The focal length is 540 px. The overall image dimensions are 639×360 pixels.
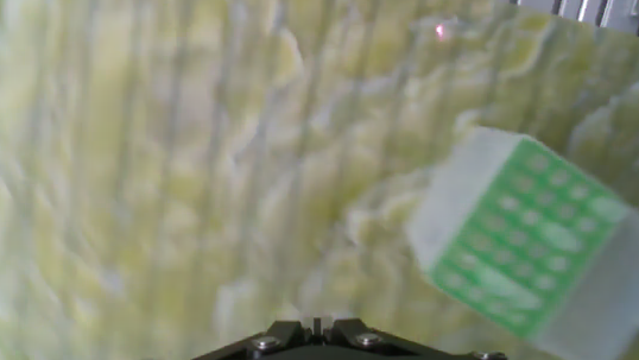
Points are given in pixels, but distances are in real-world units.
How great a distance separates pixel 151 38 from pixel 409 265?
31.3cm

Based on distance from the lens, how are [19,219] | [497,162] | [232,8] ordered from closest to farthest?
1. [497,162]
2. [232,8]
3. [19,219]

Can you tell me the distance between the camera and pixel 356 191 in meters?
0.500

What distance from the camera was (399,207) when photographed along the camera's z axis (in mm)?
503

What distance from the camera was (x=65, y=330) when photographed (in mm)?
524

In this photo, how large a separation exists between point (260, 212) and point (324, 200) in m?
0.061

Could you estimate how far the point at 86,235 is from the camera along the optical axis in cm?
50.6

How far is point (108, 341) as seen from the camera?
0.527 meters

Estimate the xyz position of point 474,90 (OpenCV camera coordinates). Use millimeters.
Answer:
(140, -80, 483)

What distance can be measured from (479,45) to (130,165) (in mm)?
332

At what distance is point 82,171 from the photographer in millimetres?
494

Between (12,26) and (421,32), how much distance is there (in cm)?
35.3

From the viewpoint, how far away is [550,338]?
0.398 m

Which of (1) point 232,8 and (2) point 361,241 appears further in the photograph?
(2) point 361,241

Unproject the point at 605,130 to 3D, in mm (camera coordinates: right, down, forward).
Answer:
(263, -46, 492)

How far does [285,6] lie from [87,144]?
0.216 metres

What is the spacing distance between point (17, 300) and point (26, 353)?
0.182 feet

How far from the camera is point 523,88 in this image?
483 millimetres

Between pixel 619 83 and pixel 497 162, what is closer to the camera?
pixel 497 162

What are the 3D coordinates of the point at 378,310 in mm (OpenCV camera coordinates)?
(57, 128, 524)

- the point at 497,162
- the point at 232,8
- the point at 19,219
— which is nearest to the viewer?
the point at 497,162

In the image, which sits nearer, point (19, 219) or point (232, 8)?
point (232, 8)

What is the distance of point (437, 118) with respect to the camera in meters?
0.487
